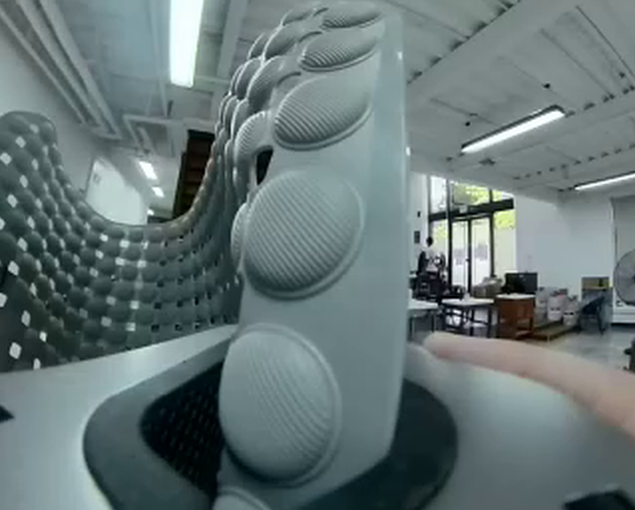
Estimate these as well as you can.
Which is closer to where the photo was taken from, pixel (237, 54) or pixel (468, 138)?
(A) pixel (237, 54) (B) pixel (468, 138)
A
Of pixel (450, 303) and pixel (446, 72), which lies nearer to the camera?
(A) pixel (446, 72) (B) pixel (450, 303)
A
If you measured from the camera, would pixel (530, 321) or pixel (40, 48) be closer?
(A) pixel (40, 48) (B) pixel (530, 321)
A
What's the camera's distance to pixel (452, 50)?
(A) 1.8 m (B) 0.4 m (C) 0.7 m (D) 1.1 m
A
